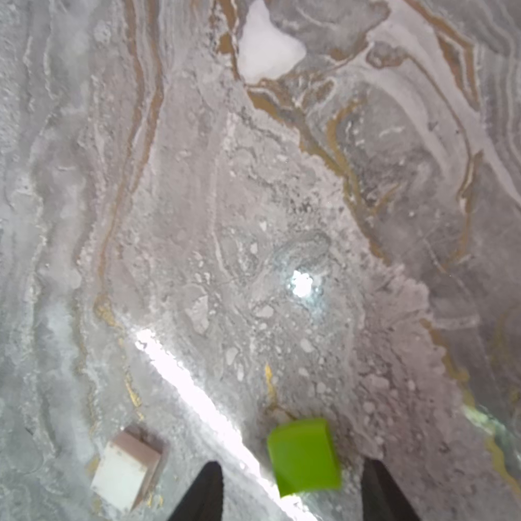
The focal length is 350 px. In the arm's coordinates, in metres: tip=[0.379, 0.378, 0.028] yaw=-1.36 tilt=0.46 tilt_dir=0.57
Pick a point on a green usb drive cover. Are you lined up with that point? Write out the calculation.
Green usb drive cover: at (302, 455)
Spot straight below the gripper: (293, 473)
Offset right in the picture ≈ 0.002 m
Offset up in the picture ≈ 0.005 m
Picture right, in the arm's axes = (cos(yaw), sin(yaw)) = (cos(-1.36), sin(-1.36)) = (0.209, -0.978)
Picture up, in the arm's axes = (-sin(yaw), cos(yaw)) = (0.978, 0.209)
Move = offset right × picture right + offset up × picture up = 0.002 × (0.209, -0.978) + 0.005 × (0.978, 0.209) = (0.005, -0.001) m
Target = tip + move = (0.379, 0.378) + (0.005, -0.001) = (0.384, 0.377) m
Distance to move = √(0.005² + (-0.001)²) = 0.005 m
Lined up (within 0.02 m)? 0.005 < 0.02, so yes
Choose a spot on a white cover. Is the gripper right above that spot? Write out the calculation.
White cover: at (127, 470)
Spot straight below the gripper: (293, 473)
Offset right in the picture ≈ -0.053 m
Offset up in the picture ≈ -0.006 m
Picture right, in the arm's axes = (cos(yaw), sin(yaw)) = (cos(-1.36), sin(-1.36)) = (0.209, -0.978)
Picture up, in the arm's axes = (-sin(yaw), cos(yaw)) = (0.978, 0.209)
Move = offset right × picture right + offset up × picture up = -0.053 × (0.209, -0.978) + (-0.006) × (0.978, 0.209) = (-0.017, 0.051) m
Target = tip + move = (0.379, 0.378) + (-0.017, 0.051) = (0.362, 0.429) m
Distance to move = √((-0.017)² + 0.051²) = 0.054 m
Lined up (within 0.02 m)? 0.054 ≥ 0.02, so no
